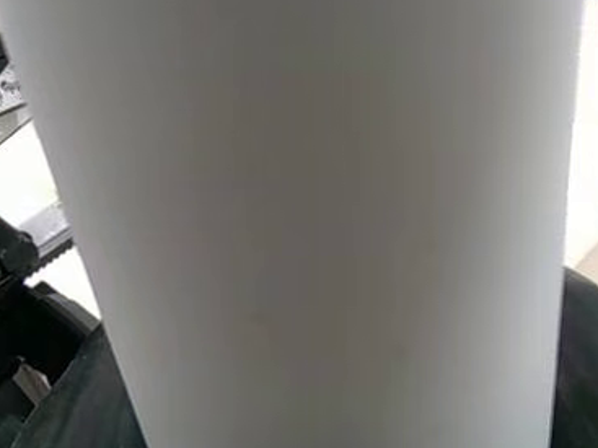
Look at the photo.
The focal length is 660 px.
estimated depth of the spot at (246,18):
2.0 inches
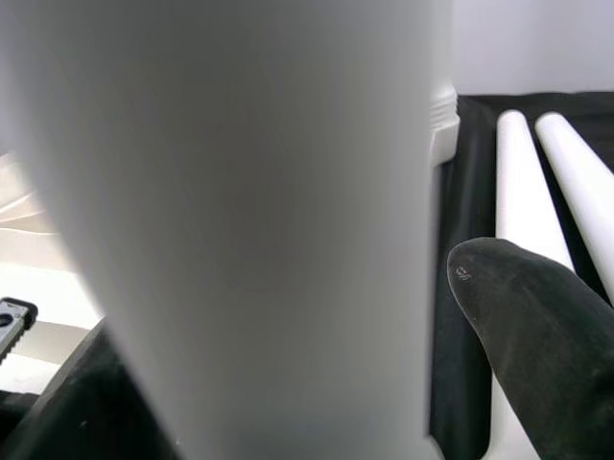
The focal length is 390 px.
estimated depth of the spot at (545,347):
2.5 inches
